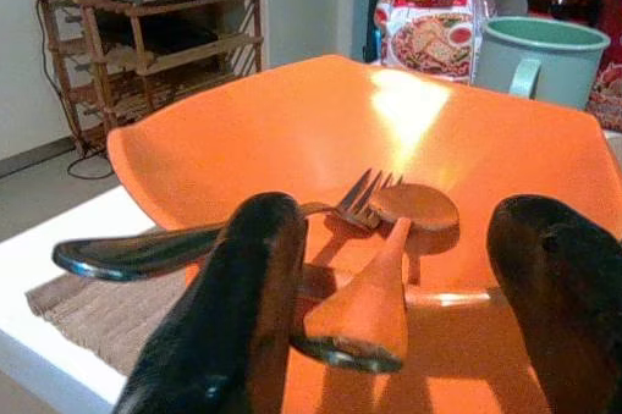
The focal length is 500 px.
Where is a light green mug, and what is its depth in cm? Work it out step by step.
Position in the image: (537, 58)
Endpoints: (482, 45), (595, 70)
Span in the image = √((595 - 482)² + (70 - 45)²) = 116 px
True span ≈ 7.1 cm
Distance from the camera = focal length · true span / span in the image = 500 · 7.1 / 116 = 30.6 cm
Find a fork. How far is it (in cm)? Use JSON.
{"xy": [137, 258], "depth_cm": 10.3}
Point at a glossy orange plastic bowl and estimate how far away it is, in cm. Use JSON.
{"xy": [297, 130], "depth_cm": 25.4}
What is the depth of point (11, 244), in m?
0.223
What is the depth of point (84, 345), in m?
0.175
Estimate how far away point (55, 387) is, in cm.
17.5
